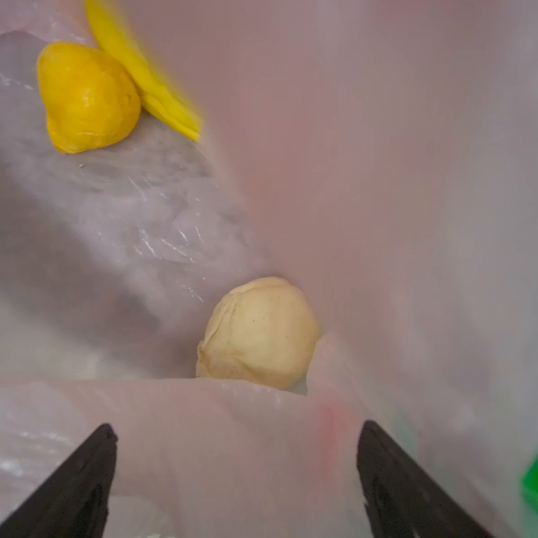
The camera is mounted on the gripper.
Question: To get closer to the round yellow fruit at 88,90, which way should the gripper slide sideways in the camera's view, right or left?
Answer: left

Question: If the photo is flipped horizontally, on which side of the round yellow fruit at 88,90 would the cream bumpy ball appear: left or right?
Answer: left

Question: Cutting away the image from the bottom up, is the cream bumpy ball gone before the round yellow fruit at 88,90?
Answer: yes

